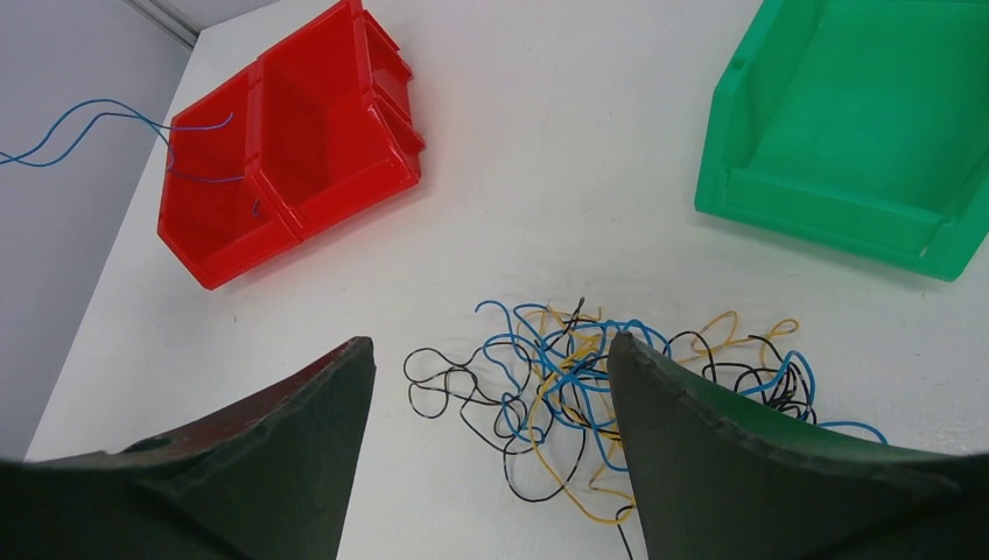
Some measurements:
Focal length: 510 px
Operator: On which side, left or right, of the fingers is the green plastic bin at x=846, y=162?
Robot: right
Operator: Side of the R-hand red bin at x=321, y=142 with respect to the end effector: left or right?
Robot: left
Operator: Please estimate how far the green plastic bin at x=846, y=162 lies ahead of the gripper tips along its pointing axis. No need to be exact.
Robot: 150 mm
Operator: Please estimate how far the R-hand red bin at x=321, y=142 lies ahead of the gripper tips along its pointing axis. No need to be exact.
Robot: 337 mm
